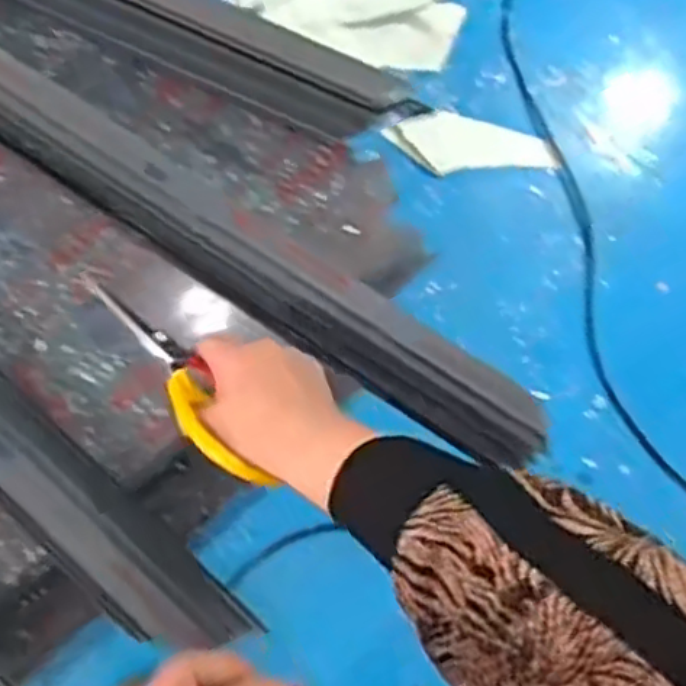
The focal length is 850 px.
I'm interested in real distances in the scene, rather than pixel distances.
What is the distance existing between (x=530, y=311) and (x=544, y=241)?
12.1 centimetres

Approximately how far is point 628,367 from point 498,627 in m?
1.094

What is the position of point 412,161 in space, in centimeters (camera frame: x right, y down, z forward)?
(10.9, -29.4, 135.0)

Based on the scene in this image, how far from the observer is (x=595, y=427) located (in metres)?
1.302

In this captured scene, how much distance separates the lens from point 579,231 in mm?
1373

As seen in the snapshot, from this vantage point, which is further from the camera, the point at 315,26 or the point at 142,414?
the point at 315,26

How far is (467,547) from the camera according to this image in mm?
406

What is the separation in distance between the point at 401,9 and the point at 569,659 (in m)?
1.226

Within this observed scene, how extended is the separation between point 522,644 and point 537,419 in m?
0.250

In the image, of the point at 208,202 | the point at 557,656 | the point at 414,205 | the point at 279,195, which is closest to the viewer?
the point at 557,656

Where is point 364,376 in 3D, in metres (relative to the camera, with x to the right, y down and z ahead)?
(0.015, 0.024, 0.660)

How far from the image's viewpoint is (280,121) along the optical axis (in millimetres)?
722

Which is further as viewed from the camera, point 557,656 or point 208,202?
point 208,202

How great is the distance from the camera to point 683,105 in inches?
55.62

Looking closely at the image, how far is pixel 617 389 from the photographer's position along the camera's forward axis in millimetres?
1431

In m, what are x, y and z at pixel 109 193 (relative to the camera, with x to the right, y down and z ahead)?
(-0.186, -0.119, 0.650)

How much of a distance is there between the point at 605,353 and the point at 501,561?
1077 millimetres

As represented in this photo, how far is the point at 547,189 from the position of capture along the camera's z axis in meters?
1.374

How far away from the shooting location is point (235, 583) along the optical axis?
3.778ft

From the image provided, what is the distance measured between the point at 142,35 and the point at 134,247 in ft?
0.632

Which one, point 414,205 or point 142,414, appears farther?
point 414,205

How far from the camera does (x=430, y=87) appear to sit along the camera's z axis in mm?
1374

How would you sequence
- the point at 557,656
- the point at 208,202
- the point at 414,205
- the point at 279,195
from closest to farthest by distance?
the point at 557,656
the point at 208,202
the point at 279,195
the point at 414,205
